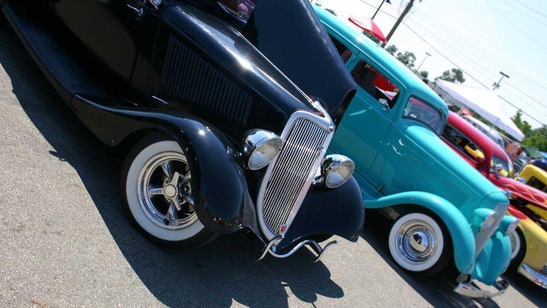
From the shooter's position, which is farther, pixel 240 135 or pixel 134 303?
pixel 240 135

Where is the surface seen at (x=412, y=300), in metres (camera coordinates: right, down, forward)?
(1.46, 1.54, 4.30)

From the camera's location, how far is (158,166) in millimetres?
2797

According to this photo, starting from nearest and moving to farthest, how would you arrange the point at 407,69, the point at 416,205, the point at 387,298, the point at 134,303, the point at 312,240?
1. the point at 134,303
2. the point at 312,240
3. the point at 387,298
4. the point at 416,205
5. the point at 407,69

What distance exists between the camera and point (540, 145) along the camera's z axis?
44.9m

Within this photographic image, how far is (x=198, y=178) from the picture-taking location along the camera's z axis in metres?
2.42

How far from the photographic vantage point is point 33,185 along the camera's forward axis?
8.95 ft

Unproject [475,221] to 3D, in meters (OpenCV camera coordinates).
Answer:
(2.44, 0.82, 4.96)

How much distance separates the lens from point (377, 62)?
18.2 feet

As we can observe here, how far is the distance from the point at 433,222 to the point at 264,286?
8.36ft

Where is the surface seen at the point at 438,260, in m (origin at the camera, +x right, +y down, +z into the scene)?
(1.86, 1.21, 4.62)

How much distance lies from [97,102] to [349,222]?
7.33 ft

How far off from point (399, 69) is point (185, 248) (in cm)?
413

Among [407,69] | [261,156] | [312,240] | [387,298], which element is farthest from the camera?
[407,69]

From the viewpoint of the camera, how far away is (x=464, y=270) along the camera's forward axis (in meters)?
4.43

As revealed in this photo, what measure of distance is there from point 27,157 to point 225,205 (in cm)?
163

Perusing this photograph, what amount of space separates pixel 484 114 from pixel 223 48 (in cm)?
1989

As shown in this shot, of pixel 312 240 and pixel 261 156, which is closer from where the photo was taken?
pixel 261 156

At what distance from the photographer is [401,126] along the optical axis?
212 inches

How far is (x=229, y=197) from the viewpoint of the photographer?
242 cm

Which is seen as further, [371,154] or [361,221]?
[371,154]

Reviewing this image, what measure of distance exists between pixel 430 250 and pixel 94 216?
3673 millimetres

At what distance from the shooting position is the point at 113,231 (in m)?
2.71
